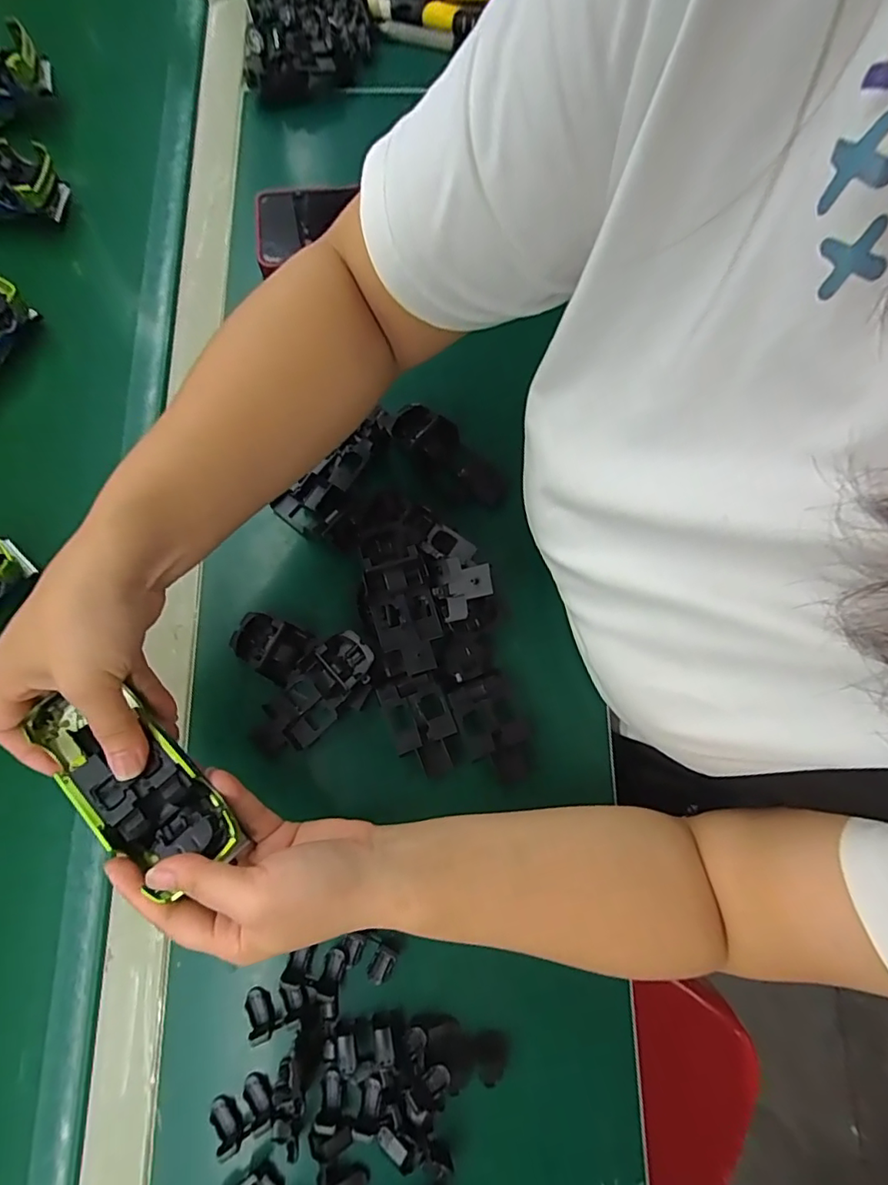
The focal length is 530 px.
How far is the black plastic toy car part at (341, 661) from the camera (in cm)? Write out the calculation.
Edges: (329, 636), (351, 691)
Physical size ≈ 4.0 cm
Size in the image = sqrt((351 - 329)^2 + (691 - 636)^2) = 59 px
Depth = focal length * physical size / size in the image = 530 * 4.0 / 59 = 35.9 cm
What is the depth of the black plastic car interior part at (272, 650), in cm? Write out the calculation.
Edges: (241, 620), (304, 661)
Physical size ≈ 5.4 cm
Size in the image = sqrt((304 - 241)^2 + (661 - 620)^2) = 75 px
Depth = focal length * physical size / size in the image = 530 * 5.4 / 75 = 38.2 cm
